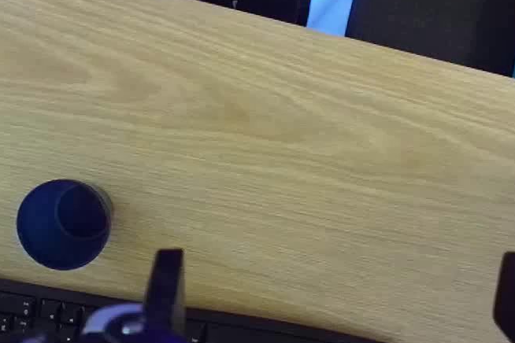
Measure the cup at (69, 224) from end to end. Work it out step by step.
Real span ≈ 8.6 cm
Edge pixels: (16, 224), (110, 224)
Apparent span = 110 − 16 = 94 px
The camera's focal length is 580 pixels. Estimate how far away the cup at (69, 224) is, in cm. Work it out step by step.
Distance = focal length × real span ÷ apparent span = 580 × 8.6 ÷ 94 = 53.1 cm
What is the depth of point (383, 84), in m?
0.555
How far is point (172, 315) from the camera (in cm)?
12.8
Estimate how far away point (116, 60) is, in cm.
53.7
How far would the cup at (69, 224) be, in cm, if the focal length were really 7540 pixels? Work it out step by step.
Distance = focal length × real span ÷ apparent span = 7540 × 8.6 ÷ 94 = 689.8 cm
